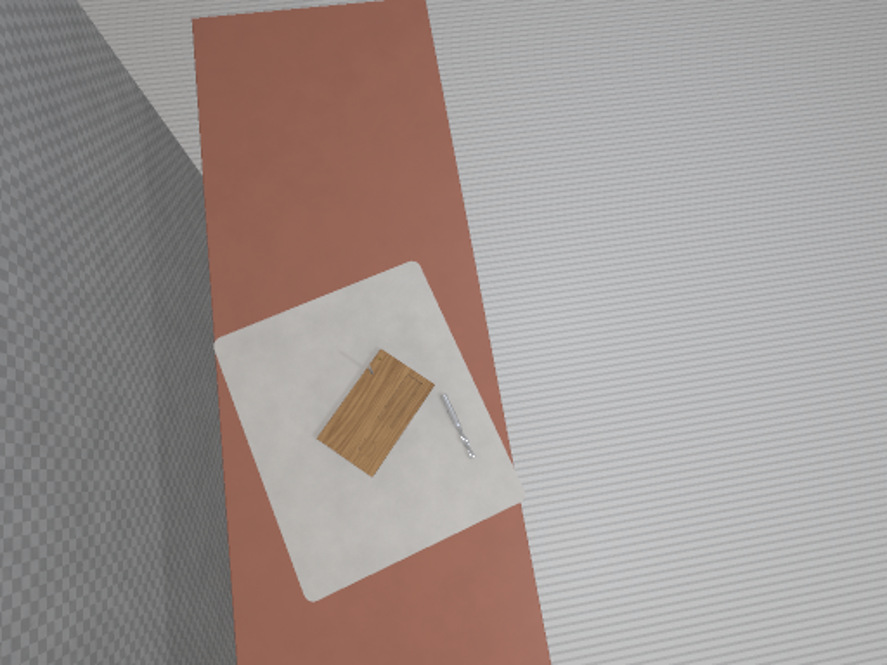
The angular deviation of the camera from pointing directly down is 14°.
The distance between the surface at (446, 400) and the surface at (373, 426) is 5.8 in.
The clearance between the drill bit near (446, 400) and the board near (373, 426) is 0.8 in.
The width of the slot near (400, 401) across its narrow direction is 1.4 in.
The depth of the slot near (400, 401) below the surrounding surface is 0.4 in.
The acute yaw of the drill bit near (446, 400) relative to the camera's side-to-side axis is 65°.
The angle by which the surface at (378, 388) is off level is 0°.
